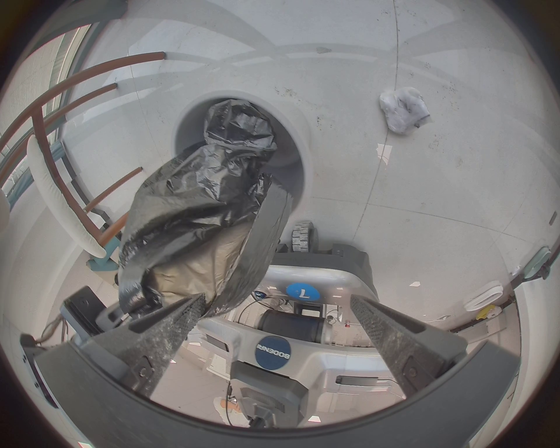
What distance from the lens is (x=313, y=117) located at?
1.015 ft

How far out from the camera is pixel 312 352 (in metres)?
0.24

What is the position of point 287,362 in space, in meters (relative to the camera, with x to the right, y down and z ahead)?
(0.015, 0.272, 0.234)

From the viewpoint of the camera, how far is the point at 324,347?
24.8 centimetres

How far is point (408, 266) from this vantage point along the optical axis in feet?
1.92

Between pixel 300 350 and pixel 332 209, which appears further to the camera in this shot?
pixel 332 209

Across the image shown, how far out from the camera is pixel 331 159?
14.68 inches

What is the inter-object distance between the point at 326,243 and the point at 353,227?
0.451 ft

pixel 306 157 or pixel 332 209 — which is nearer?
pixel 306 157

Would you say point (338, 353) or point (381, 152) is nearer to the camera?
point (338, 353)

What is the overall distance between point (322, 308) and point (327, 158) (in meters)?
0.53

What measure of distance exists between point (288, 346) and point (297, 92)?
0.56 metres

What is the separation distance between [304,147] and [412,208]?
0.47 meters

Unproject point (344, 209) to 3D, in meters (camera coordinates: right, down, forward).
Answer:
(0.212, -0.048, 0.474)

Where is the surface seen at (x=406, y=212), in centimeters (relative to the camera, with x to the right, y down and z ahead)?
(41.9, -3.9, 40.8)

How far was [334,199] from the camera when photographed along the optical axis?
0.46m

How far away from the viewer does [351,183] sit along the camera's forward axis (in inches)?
15.95

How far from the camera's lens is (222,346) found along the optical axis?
0.33m

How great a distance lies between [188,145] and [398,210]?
0.57 m

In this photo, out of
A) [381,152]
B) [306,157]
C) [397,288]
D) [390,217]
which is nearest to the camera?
[306,157]

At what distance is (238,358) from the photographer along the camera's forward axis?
260 mm

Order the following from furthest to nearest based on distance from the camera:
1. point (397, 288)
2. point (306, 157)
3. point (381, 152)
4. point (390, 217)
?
point (397, 288), point (390, 217), point (381, 152), point (306, 157)

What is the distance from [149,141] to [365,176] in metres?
0.80
